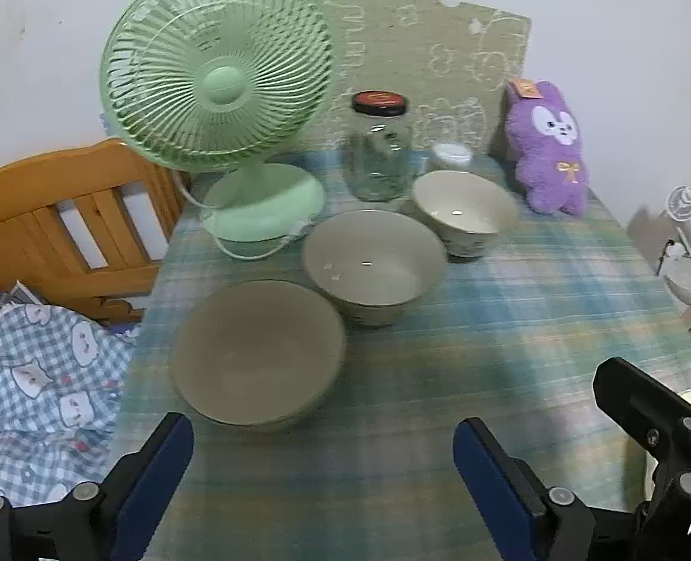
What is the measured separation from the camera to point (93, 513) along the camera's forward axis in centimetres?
5.4

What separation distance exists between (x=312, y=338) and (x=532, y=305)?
25.2cm

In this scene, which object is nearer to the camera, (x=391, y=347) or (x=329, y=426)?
(x=329, y=426)

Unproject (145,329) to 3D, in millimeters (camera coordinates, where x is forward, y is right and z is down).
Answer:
(339, -210, 48)

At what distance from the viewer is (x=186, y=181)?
0.550 m

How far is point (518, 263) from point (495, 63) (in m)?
0.329

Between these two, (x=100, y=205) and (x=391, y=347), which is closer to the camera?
(x=391, y=347)

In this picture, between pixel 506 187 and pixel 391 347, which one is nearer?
pixel 391 347

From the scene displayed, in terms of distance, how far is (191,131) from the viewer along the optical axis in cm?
28.1

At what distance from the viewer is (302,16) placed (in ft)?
0.800

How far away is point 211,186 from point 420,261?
0.362 metres

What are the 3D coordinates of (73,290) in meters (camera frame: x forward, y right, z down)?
(0.674, -0.630, 0.008)

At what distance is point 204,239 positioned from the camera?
437 millimetres

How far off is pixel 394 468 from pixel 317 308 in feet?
0.453

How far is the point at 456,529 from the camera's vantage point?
21.4 cm

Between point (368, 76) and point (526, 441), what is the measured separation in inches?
19.99

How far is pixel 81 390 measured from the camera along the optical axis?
1.678ft

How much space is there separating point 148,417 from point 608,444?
16.79 inches

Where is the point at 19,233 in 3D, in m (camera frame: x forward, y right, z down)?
(0.535, -0.681, -0.124)

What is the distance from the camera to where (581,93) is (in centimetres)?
48.9

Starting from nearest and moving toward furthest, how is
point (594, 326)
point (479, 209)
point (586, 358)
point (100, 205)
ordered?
point (586, 358)
point (594, 326)
point (479, 209)
point (100, 205)

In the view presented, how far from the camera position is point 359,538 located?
212 millimetres

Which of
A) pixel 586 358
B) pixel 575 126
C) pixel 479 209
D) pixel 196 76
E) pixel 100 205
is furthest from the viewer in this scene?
pixel 100 205
